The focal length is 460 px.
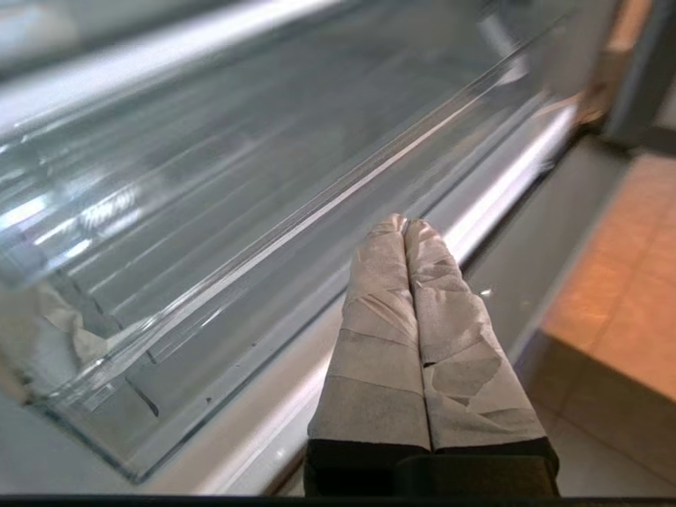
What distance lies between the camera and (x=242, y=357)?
25.1 cm

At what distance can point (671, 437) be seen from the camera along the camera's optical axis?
0.95 metres

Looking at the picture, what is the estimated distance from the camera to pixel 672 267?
4.139 feet

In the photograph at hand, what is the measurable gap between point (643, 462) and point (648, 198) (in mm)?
913

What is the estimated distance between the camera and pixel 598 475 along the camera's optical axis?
3.014ft

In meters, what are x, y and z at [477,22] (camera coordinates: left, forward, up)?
(-0.107, 0.349, 0.178)

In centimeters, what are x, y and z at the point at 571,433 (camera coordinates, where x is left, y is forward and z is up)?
(-51.7, 98.6, -39.9)

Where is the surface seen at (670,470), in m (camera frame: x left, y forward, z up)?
(-0.688, 0.905, -0.448)

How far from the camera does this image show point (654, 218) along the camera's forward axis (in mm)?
1407

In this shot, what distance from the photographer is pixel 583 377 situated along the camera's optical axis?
107.0 cm

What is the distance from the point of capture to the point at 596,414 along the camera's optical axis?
100.7cm

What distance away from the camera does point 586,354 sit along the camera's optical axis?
1.11 metres

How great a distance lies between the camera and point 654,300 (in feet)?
3.92
